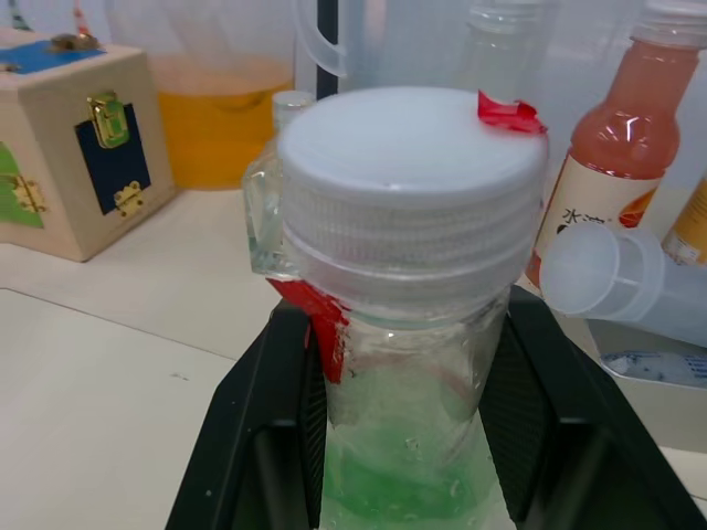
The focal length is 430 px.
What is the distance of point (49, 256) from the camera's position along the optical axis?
340mm

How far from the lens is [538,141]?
0.061m

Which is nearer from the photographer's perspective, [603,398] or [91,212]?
[603,398]

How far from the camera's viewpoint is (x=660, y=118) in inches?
10.30

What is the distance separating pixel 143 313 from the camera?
29.9 centimetres

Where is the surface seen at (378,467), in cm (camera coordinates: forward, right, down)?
(8.9, 0.5, 4.3)

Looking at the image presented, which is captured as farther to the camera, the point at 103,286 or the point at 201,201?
the point at 201,201

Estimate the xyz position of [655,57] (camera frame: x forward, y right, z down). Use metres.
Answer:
(0.253, 0.177, -0.119)

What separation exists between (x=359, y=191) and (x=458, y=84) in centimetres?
26.0

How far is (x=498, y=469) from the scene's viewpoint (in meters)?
0.076

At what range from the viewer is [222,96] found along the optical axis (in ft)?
1.273

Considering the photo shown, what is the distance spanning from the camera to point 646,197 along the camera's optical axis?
286 mm

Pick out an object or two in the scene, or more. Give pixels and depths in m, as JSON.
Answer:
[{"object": "pink-red bottle", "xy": [626, 188], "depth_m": 0.279}]

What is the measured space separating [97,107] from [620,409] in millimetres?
365

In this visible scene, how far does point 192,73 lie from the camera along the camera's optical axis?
0.372 meters

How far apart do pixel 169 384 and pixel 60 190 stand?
0.165m

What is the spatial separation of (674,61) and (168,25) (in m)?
0.361

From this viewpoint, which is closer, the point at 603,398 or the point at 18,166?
the point at 603,398
